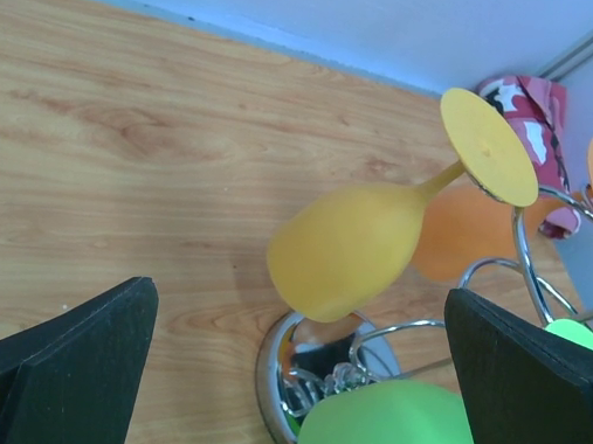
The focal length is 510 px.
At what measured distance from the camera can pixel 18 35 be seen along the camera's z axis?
42.0 cm

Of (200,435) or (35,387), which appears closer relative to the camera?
(35,387)

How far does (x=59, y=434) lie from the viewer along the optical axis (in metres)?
0.09

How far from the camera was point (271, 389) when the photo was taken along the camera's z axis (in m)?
0.39

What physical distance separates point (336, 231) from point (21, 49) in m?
0.31

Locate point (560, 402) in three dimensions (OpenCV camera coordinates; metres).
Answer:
(0.044, 0.030, 0.082)

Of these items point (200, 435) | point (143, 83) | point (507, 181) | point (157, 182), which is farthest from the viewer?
point (143, 83)

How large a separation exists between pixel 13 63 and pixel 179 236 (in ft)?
0.63

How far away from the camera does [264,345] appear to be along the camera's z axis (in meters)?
0.41

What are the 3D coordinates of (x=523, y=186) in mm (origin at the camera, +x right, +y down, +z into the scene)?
(120, -19, 265)

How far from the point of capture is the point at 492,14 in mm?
715

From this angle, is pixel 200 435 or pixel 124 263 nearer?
pixel 200 435

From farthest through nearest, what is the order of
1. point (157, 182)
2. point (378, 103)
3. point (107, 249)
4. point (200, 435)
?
point (378, 103), point (157, 182), point (107, 249), point (200, 435)

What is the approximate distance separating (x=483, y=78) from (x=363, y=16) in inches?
12.18

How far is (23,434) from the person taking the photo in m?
0.08

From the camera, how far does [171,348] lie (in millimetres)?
369

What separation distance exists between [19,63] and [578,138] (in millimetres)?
831

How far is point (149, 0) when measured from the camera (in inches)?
21.43

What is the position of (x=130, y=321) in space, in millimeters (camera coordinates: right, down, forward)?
(-43, 26, 130)

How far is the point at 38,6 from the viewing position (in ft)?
1.46

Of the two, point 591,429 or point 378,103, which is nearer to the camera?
point 591,429

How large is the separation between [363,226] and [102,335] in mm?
214

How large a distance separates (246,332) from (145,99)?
0.23 meters
